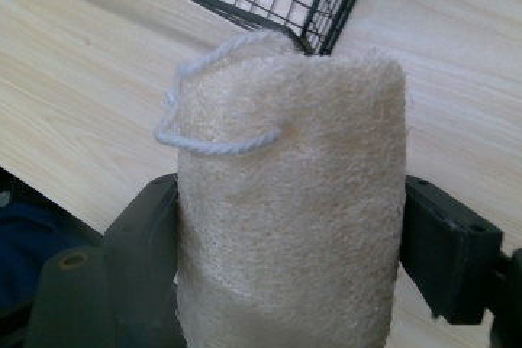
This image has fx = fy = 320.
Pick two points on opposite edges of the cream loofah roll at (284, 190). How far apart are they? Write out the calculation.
True size: about 5.4 cm
Endpoints: (180, 190), (403, 190)
Size in pixels = 403 - 180 = 223 px
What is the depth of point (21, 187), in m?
0.513
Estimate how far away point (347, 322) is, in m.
0.076
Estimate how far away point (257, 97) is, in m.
0.063
